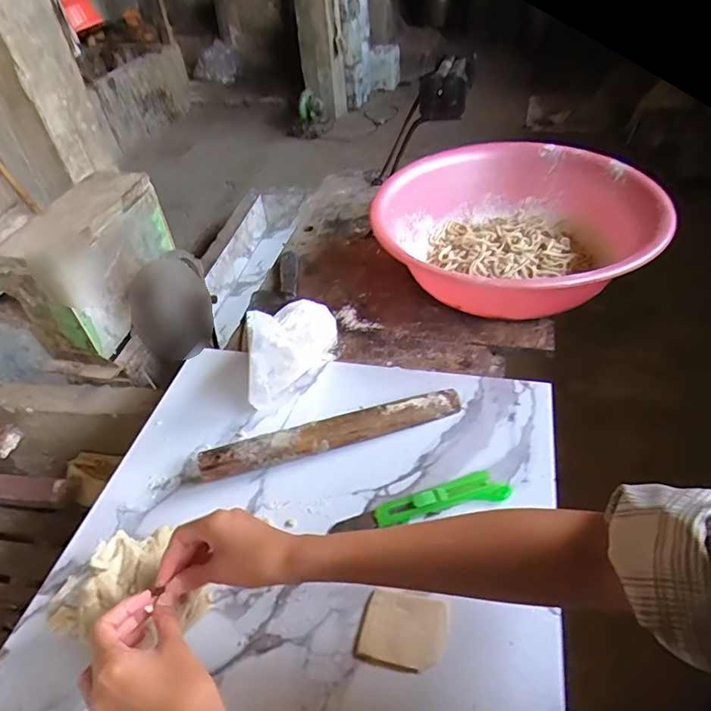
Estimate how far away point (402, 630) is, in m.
0.44
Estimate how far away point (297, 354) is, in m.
0.61
